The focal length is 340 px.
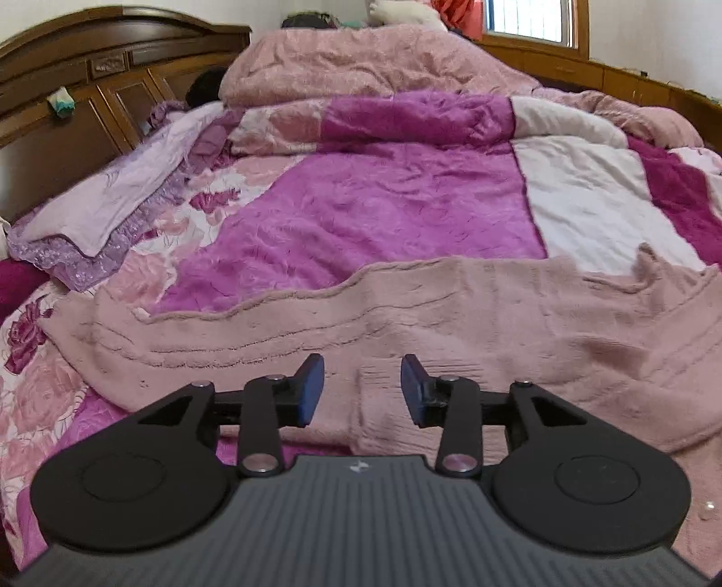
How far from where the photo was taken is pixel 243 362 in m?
0.24

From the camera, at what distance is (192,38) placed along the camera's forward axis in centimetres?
111.7

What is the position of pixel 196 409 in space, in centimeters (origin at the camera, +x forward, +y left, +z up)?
(7.8, 4.4, -3.3)

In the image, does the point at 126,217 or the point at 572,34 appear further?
the point at 572,34

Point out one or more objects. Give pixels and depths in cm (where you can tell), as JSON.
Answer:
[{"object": "pale pink knitted sweater", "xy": [451, 325], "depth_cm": 26.0}, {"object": "dark wooden headboard", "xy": [67, 90]}, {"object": "bunched pink quilt", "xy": [361, 67], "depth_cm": 75.7}, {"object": "window", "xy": [533, 17]}, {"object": "patchwork bedspread", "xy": [361, 216], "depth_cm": 40.3}]

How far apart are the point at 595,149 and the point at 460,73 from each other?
0.48 meters

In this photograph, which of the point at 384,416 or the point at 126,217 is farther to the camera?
the point at 126,217

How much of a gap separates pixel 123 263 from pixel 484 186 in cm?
51.8

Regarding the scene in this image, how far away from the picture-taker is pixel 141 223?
0.46m

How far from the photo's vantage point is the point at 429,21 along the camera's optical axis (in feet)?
5.52

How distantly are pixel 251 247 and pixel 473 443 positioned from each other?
35.0 cm

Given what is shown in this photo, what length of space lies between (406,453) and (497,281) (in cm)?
18.3

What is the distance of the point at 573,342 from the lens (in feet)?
0.69

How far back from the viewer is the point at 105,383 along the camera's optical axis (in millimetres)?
210

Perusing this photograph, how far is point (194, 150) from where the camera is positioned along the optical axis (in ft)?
2.05

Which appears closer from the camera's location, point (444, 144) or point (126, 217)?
point (126, 217)

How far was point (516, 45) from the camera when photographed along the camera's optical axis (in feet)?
5.51

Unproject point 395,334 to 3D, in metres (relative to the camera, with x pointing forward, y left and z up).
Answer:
(0.243, -0.025, -0.037)
